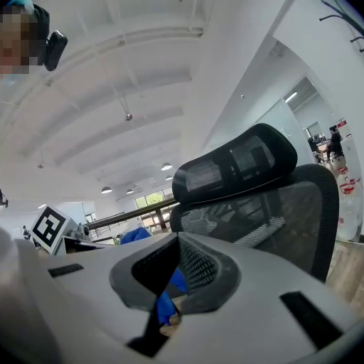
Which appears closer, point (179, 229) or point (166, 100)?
point (179, 229)

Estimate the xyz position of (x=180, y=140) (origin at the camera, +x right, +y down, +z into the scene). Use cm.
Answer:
(-7.6, -192.9, 477.8)

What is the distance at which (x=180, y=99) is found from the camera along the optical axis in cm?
277.5

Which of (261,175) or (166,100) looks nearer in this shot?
(261,175)

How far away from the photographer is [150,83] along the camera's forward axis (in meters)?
1.900

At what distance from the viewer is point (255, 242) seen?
0.238 m

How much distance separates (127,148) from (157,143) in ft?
4.140

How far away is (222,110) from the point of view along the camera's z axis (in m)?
1.660

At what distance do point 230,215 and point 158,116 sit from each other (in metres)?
3.741

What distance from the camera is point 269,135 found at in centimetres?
19.0

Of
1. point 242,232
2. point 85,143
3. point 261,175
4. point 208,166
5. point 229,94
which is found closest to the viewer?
point 261,175

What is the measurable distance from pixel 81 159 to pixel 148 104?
3335 mm

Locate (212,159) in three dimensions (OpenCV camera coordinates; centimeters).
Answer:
(10.0, -7.4, 34.4)

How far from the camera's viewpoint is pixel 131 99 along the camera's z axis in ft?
7.103

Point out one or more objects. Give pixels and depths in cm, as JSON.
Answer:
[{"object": "headrest", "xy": [235, 166], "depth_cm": 28.1}]

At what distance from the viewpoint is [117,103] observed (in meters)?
2.108

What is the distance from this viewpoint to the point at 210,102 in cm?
185.4

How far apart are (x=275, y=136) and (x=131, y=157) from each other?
201.20 inches
